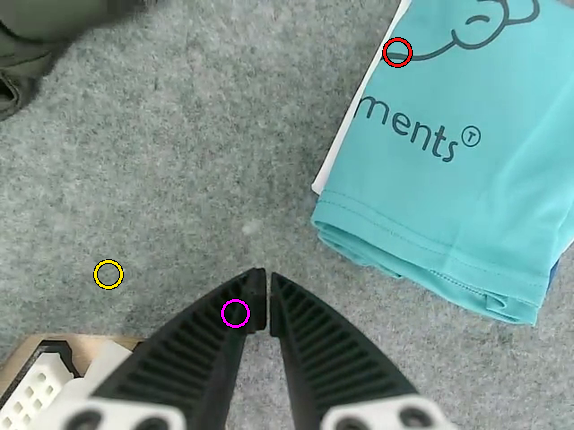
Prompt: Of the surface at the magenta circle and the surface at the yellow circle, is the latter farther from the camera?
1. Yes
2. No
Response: 1

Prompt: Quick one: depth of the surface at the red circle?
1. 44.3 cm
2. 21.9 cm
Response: 2

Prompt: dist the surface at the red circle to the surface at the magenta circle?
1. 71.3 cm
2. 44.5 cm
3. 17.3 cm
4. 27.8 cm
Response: 3

